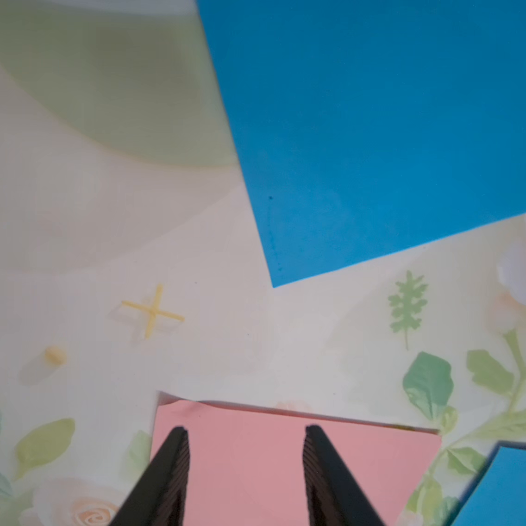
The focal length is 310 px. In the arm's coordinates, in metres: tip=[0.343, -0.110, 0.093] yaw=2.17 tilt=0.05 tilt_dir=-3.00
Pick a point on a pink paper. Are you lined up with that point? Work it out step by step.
Pink paper: pixel (245, 498)
Where the gripper would land: (247, 305)
Offset right in the image ≈ -0.003 m
Offset up in the image ≈ -0.148 m
Image right, in the arm's axes = (cos(yaw), sin(yaw)) = (cos(2.17), sin(2.17)) = (-0.564, 0.826)
Image up, in the arm's axes = (-sin(yaw), cos(yaw)) = (-0.826, -0.564)
Move = offset right · image right + offset up · image up = -0.003 · (-0.564, 0.826) + (-0.148) · (-0.826, -0.564) = (0.124, 0.081) m
Goal = tip + move = (0.343, -0.110) + (0.124, 0.081) = (0.467, -0.029) m
Distance to move = √(0.124² + 0.081²) = 0.148 m
Lined up (within 0.02 m)? 0.148 ≥ 0.02, so no
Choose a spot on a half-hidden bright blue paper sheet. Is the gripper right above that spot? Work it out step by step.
Half-hidden bright blue paper sheet: pixel (421, 118)
Where the gripper would land: (247, 305)
Offset right in the image ≈ 0.076 m
Offset up in the image ≈ 0.084 m
Image right, in the arm's axes = (cos(yaw), sin(yaw)) = (cos(2.17), sin(2.17)) = (-0.564, 0.826)
Image up, in the arm's axes = (-sin(yaw), cos(yaw)) = (-0.826, -0.564)
Move = offset right · image right + offset up · image up = 0.076 · (-0.564, 0.826) + 0.084 · (-0.826, -0.564) = (-0.112, 0.015) m
Goal = tip + move = (0.343, -0.110) + (-0.112, 0.015) = (0.231, -0.095) m
Distance to move = √((-0.112)² + 0.015²) = 0.113 m
Lined up (within 0.02 m)? 0.113 ≥ 0.02, so no
